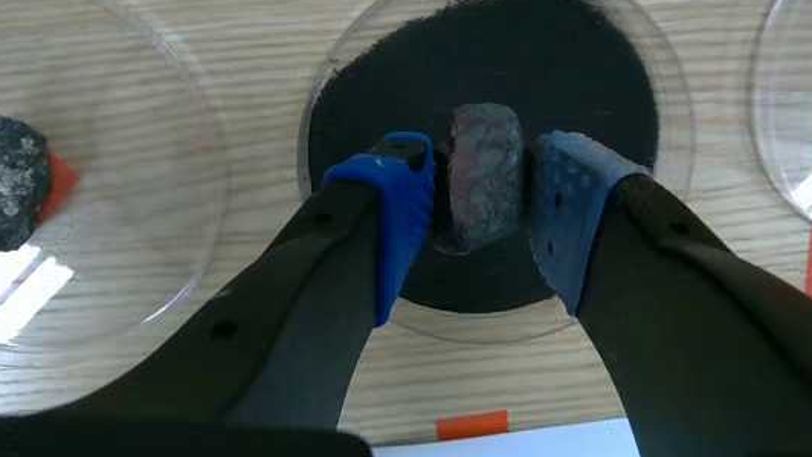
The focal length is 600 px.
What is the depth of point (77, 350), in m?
0.156
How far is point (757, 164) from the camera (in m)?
0.160
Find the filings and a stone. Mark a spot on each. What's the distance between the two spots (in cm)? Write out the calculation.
Filings: pixel (531, 66), depth ≈ 14.5 cm
Stone: pixel (484, 175), depth ≈ 12.4 cm
Gap across the image ≈ 2.9 cm
Depth gap = 14.5 − 12.4 = 2.1 cm
Distance = √(gap across the image² + depth gap²) = √(2.9² + 2.1²) = 3.6 cm
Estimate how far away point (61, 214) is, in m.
0.146
